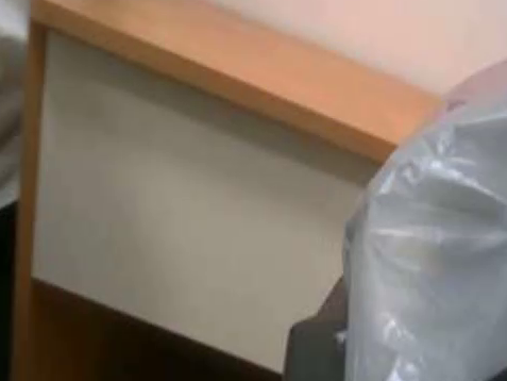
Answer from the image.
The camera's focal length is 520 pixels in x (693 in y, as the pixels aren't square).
Say the depth of pixel [125, 170]. Round it. Say it as you would aloud.
=> forty-one centimetres
Along the viewing direction, how far away is the counter at [182, 156]? Round it. Say it as you would aloud.
=> forty centimetres
What's the camera depth reading for pixel [328, 82]? Round it. Say it as you would aloud.
=> forty-seven centimetres
Find the depth of pixel [31, 238]. Round it. Say it as you would aloud.
=> forty-four centimetres
What's the camera's distance to pixel [346, 17]? Round it. Say it as you would aloud.
=> sixty-seven centimetres
